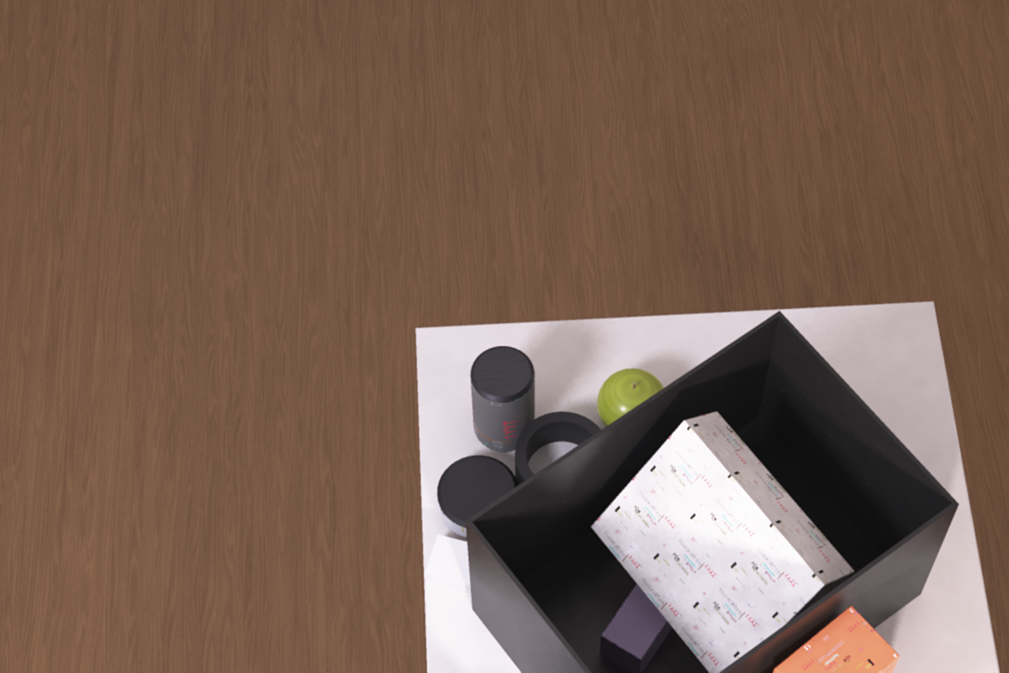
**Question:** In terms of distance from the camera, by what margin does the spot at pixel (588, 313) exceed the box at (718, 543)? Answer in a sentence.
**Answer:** The gap is 1.13 metres.

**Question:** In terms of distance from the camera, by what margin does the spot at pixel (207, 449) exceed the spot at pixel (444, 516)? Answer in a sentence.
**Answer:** The gap is 0.86 metres.

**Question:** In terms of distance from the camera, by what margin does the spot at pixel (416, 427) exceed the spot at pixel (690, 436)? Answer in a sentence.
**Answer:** The gap is 1.04 metres.

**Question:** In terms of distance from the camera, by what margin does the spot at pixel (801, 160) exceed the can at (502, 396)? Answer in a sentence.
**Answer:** The gap is 1.14 metres.

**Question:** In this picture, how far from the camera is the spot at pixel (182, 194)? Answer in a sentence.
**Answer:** The spot at pixel (182, 194) sits about 3.21 metres away.

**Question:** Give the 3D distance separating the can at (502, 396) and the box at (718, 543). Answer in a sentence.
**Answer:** It's about 0.28 metres.

